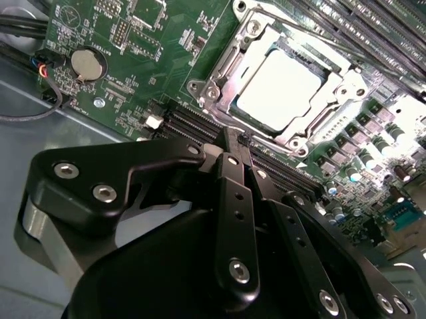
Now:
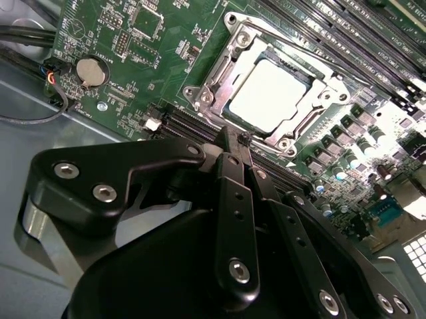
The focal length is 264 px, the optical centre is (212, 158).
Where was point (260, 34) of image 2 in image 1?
[272, 22]
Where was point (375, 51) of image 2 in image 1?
[397, 41]
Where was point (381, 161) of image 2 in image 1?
[399, 161]
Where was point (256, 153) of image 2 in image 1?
[264, 153]
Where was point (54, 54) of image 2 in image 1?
[47, 45]
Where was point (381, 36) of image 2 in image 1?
[405, 24]
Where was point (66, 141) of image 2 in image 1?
[60, 139]
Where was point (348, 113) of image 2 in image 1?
[365, 109]
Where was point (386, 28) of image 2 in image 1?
[411, 15]
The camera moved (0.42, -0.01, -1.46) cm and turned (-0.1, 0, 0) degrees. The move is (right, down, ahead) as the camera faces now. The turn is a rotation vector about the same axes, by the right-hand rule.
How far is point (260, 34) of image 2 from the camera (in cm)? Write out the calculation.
In image 1: (272, 22)
Lens distortion: small
Without the rotation = (272, 22) rotated by (0.1, 0, 0) degrees = (272, 21)
Shift in y = 21 - 34 = -13 px
Pixels from centre = 21 - 158 = -137 px
Depth = (focal length · move down - pixels from centre · move ahead) / shift = (264 · (-0.01) - (-137) · (-1.46)) / (-13) = (-2.64 - 200.02) / (-13) = -202.66 / (-13) = 15.6 cm
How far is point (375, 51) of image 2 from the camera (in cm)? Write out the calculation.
In image 1: (397, 41)
Lens distortion: small
Without the rotation = (397, 41) rotated by (0.1, 0, 0) degrees = (397, 40)
Shift in x = 397 - 375 = 22 px
Pixels from centre = 397 - 212 = 185 px
Depth = (focal length · move right - pixels from centre · move ahead) / shift = (264 · 0.42 - 185 · (-1.46)) / 22 = (110.88 - (-270.1)) / 22 = 380.98 / 22 = 17.3 cm
